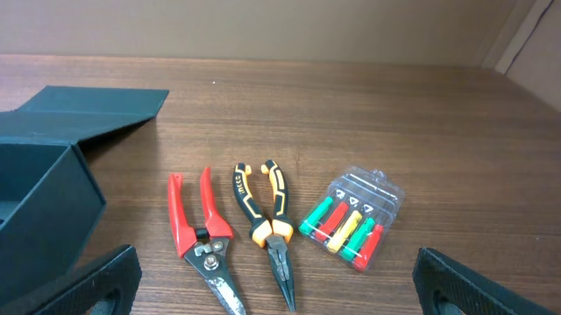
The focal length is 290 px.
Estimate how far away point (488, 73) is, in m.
0.604
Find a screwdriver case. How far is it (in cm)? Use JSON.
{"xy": [347, 222], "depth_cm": 27.8}
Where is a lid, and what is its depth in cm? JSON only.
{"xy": [68, 114], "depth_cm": 40.7}
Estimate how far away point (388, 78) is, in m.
0.555
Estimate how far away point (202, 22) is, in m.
0.535
